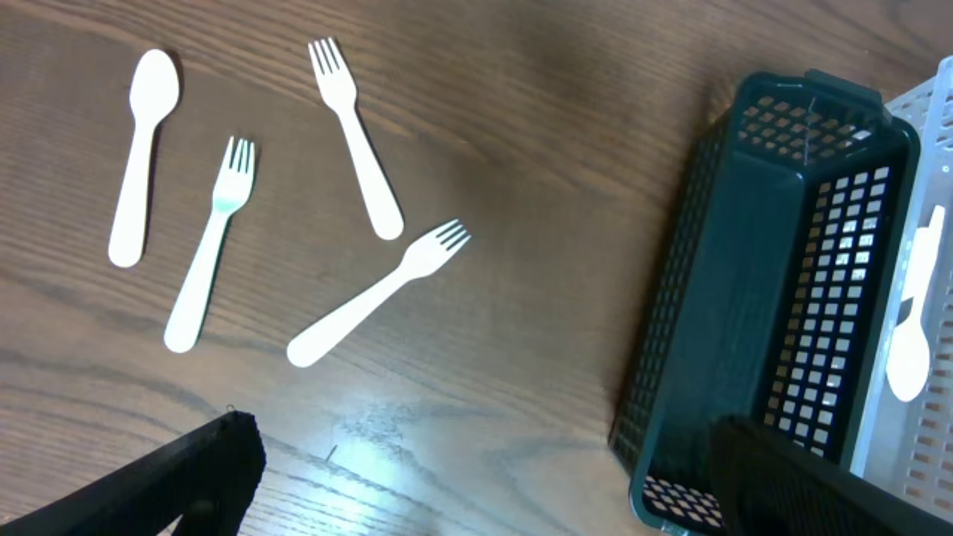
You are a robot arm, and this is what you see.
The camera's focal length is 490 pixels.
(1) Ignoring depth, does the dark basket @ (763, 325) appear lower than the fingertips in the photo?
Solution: No.
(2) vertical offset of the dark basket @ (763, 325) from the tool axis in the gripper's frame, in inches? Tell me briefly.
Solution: Move the gripper 5.4 in down.
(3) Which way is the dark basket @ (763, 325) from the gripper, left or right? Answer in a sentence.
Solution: Relative to the end effector, the dark basket @ (763, 325) falls on the right.
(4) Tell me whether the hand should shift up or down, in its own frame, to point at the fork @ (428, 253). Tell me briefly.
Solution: It's down.
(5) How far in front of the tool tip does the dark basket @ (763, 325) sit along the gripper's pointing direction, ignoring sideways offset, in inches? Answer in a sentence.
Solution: The dark basket @ (763, 325) lies ahead of the gripper tips, along the gripper axis, by 10.0 in.
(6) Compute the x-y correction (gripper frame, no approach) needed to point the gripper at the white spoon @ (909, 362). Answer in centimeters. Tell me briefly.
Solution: It's 34.2 cm to the right and 16.3 cm down.
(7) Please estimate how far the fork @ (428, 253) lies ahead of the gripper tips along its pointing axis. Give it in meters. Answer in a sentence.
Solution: Measured along the approach axis, the fingertips are short of the fork @ (428, 253) by 0.262 m.
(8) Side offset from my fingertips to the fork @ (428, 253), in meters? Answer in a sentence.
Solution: Seen from the wrist camera, the fork @ (428, 253) is offset from the fingertips by 0.039 m to the left.
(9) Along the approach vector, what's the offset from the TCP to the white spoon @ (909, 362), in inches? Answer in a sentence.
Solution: Ignoring sideways offset, the white spoon @ (909, 362) is ahead of the fingertips along the gripper's pointing direction by 9.4 in.
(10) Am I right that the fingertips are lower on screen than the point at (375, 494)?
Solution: No.
